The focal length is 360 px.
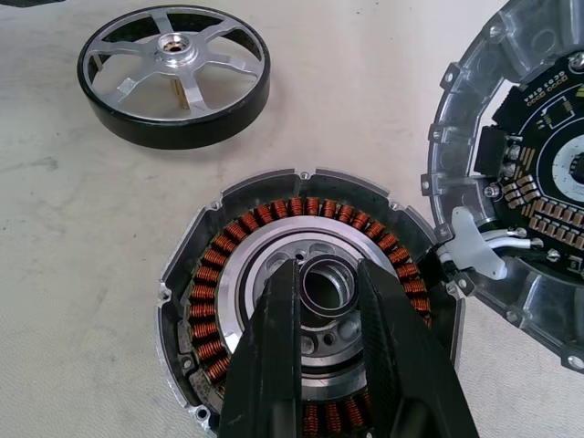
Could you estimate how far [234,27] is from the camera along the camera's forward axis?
0.571 ft

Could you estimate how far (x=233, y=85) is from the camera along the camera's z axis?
0.610 ft

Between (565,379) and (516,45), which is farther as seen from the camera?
(565,379)

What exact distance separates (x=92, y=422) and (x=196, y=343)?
41mm

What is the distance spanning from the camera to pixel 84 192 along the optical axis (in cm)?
14.8

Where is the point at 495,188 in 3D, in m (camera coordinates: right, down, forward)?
(0.058, -0.008, 0.100)

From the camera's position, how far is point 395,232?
128mm

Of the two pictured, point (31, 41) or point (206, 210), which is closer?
point (206, 210)

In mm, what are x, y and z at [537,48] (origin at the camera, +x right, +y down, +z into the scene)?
(59, -40, 83)

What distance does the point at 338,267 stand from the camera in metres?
0.11

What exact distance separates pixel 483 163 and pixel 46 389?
0.15 meters

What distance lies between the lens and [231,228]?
0.397ft

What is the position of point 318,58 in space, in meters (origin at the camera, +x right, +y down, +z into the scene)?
(0.019, -0.092, 0.207)

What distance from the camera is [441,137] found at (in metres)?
0.11

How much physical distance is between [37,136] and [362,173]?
0.15m

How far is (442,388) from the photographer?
0.199 ft

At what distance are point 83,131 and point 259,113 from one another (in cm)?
8.2

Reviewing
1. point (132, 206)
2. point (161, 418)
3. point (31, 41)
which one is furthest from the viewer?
point (31, 41)

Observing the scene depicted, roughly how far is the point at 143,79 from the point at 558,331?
0.536 feet

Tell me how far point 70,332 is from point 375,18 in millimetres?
244

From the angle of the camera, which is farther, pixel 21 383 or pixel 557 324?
pixel 21 383

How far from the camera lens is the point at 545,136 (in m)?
0.09

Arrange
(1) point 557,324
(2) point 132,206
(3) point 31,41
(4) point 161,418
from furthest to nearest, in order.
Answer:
(3) point 31,41 > (2) point 132,206 > (4) point 161,418 > (1) point 557,324
